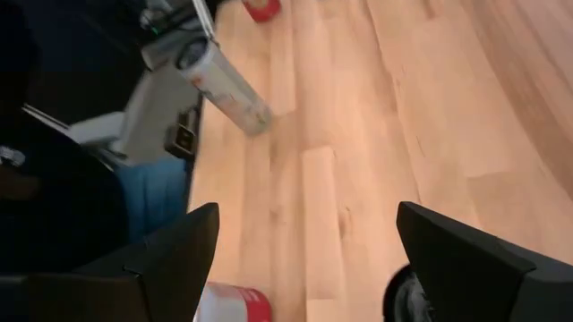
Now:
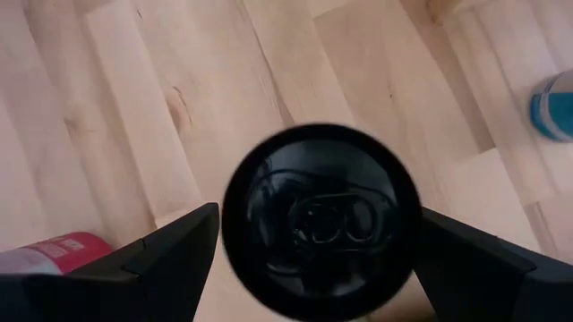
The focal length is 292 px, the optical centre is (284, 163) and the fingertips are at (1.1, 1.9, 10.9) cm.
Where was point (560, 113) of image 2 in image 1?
out of view
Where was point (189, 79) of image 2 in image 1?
[359, 204]
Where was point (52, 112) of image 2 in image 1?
[265, 204]
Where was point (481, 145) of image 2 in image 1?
out of view
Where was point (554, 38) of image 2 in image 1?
out of view
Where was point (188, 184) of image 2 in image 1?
[338, 280]
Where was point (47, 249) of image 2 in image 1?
[243, 292]
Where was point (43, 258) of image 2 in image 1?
[240, 296]
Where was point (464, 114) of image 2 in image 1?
out of view
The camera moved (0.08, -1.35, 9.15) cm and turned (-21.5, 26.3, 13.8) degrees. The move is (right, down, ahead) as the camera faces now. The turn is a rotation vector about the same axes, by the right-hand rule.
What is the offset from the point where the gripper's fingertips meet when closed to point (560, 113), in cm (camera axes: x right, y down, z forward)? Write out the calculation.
In image 1: out of view, so can't triangulate
Estimated depth ≈ 19.4 cm
Right of the camera ≈ 18.6 cm
Down from the camera ≈ -3.4 cm
Offset = (right, down, depth) - fingertips = (18.6, -3.4, 19.4) - (1.1, 1.9, 10.9) = (17.5, -5.3, 8.5) cm
Between the fingers? no
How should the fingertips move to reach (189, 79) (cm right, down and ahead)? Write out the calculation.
In image 1: (359, 204)
Lens distortion: small
Corrected for the turn = (359, 204) rotated by (21.5, -26.3, -13.8) degrees = (216, 89)
Shift in x = 216 - 189 = 27 px
Pixels from centre = 216 - 284 = -68 px
Depth = (focal length * move right - pixels from centre * move ahead) / shift = (292 * 0.08 - (-68) * 9.15) / 27 = (23.36 - (-622.2)) / 27 = 645.56 / 27 = 23.9 cm
Right of the camera = (x - centre x) * depth / focal length = (189 - 284) * 23.9 / 292 = -7.8 cm
Down from the camera = (y - centre y) * depth / focal length = (79 - 163) * 23.9 / 292 = -6.9 cm
Offset = (right, down, depth) - fingertips = (-7.8, -6.9, 23.9) - (1.1, 1.9, 10.9) = (-8.9, -8.8, 13.0) cm
Between the fingers? no
